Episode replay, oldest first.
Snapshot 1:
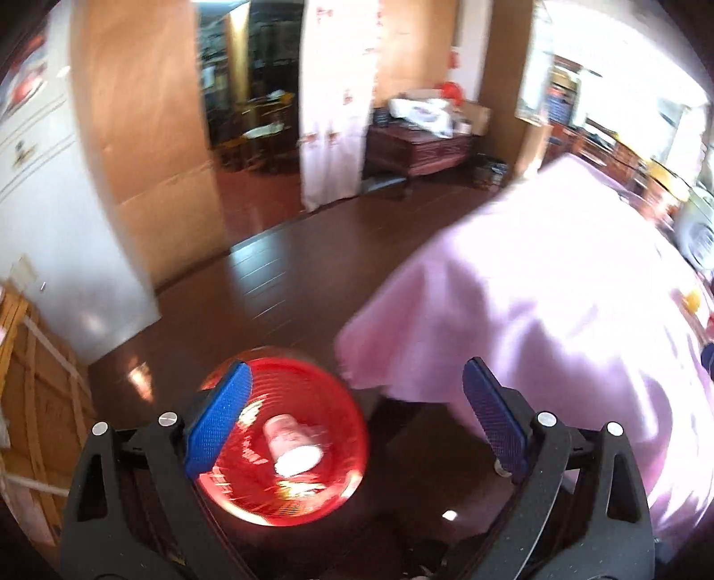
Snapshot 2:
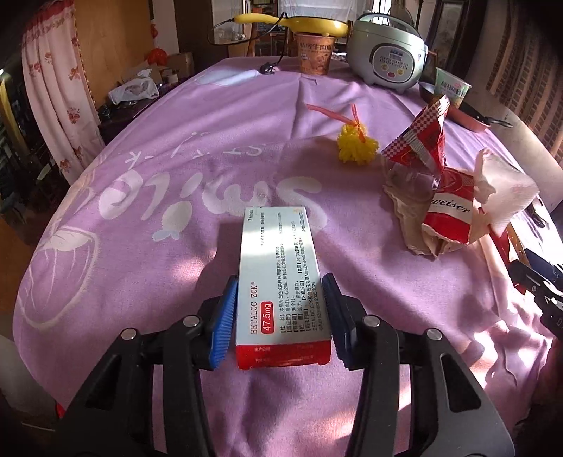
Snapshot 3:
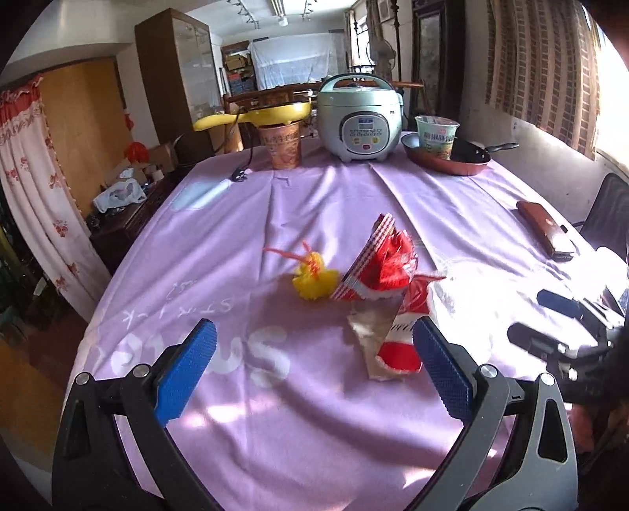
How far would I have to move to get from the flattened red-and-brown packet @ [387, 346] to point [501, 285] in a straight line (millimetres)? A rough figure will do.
194 mm
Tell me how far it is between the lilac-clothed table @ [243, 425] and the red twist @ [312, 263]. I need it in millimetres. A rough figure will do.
179 mm
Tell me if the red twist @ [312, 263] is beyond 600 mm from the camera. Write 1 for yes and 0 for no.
0
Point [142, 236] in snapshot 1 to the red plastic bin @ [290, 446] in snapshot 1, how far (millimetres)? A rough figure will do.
1312 mm
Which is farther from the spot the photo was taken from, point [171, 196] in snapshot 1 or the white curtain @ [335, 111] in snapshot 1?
The white curtain @ [335, 111] in snapshot 1
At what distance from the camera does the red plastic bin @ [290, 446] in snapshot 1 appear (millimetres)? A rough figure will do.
311 mm
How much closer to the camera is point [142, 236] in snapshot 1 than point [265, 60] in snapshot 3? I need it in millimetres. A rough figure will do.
2675 mm
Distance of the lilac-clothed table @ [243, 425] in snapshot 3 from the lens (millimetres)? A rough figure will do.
167 mm
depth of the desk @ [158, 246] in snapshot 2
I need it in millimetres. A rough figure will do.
156 mm
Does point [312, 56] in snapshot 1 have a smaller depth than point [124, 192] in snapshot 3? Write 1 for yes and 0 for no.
1
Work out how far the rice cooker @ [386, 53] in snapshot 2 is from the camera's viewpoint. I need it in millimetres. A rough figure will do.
341 mm
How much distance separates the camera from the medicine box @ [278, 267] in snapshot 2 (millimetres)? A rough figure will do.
121 mm
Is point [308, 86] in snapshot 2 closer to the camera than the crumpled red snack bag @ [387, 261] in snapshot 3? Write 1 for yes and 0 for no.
0
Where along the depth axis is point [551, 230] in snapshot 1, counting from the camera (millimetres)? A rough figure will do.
236 mm
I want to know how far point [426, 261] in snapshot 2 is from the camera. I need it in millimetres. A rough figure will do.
153 mm
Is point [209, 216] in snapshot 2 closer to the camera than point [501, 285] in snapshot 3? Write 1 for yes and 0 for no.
1
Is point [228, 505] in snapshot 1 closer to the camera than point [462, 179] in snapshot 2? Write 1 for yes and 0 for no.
0
